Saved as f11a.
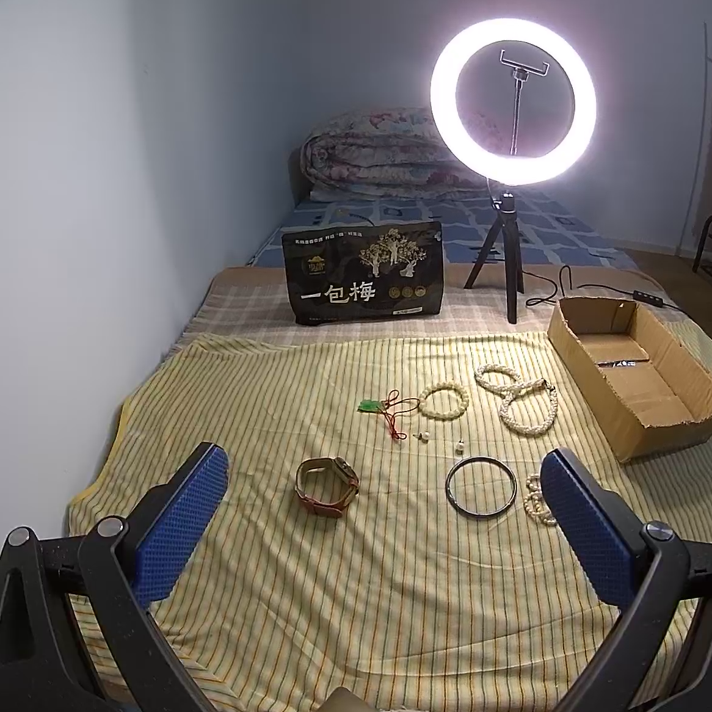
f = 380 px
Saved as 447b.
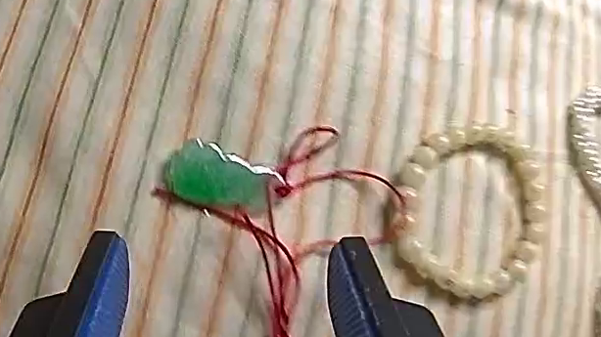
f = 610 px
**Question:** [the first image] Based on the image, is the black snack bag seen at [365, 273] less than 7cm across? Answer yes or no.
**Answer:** no

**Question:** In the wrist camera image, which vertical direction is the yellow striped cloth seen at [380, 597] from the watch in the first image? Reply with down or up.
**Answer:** down

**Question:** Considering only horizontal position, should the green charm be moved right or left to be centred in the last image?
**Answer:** right

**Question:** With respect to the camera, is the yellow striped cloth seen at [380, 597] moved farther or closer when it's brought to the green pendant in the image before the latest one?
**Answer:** farther

